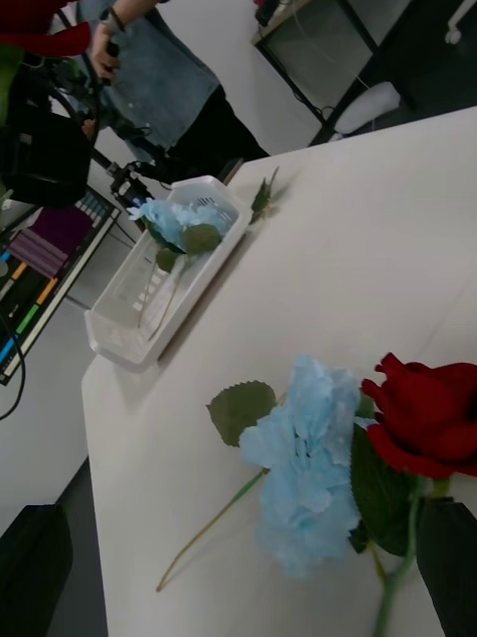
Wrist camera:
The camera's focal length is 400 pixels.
Prompt: Now find how far the surface at [271, 597] is from the surface at [75, 430]. Report lengths in m. A rough figure will do. Just the number.
Response: 2.6

Prompt: whats closer to the camera the surface at [336, 572] or the surface at [75, 430]
Response: surface at [336, 572]

Prompt: How far does the surface at [31, 492] lie from the point of view of this shot in m? A rough figure will do. Just the number.
Response: 2.7

